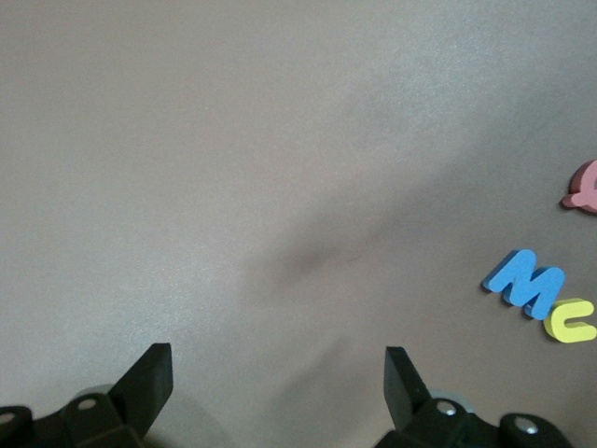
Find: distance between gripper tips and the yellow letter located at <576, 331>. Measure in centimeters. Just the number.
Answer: 17.5
